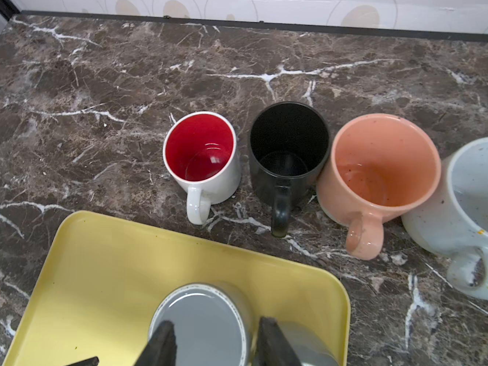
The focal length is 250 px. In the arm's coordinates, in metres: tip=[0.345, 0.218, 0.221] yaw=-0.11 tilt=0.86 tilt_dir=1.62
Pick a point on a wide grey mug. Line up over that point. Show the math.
Wide grey mug: pixel (205, 340)
Where the gripper would land: (238, 315)
Gap right in the picture ≈ -0.025 m
Gap up in the picture ≈ -0.016 m
Picture right, in the arm's axes = (cos(yaw), sin(yaw)) = (cos(-0.11), sin(-0.11)) = (0.994, -0.110)
Picture up, in the arm's axes = (-sin(yaw), cos(yaw)) = (0.110, 0.994)
Move = gap right * picture right + gap up * picture up = -0.025 * (0.994, -0.110) + (-0.016) * (0.110, 0.994) = (-0.027, -0.013) m
Target = tip + move = (0.345, 0.218) + (-0.027, -0.013) = (0.318, 0.205) m
Distance to move = sqrt((-0.027)^2 + (-0.013)^2) = 0.030 m
Lined up to begin with (within 0.02 m)? 0.030 >= 0.02, so no
